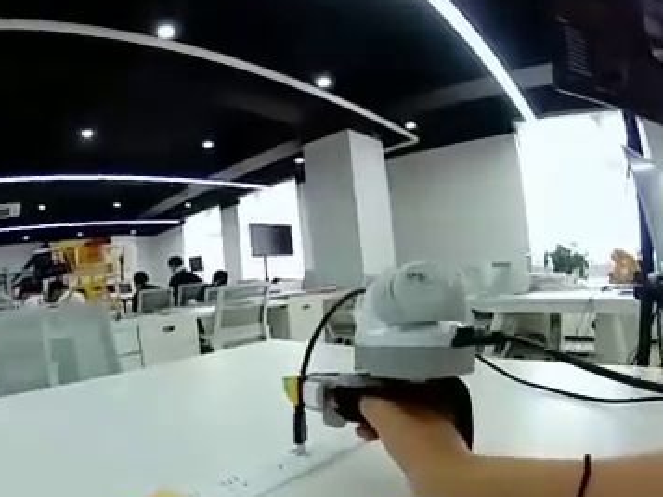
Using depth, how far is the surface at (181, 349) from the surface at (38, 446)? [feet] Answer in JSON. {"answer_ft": 6.4}
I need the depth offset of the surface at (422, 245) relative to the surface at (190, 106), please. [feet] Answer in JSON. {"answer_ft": 5.3}
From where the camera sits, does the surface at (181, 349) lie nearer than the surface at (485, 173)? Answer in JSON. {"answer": true}
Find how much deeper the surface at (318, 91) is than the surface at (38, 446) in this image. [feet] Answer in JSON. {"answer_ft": 10.6}
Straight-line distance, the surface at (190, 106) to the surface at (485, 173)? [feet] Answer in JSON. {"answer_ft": 11.7}
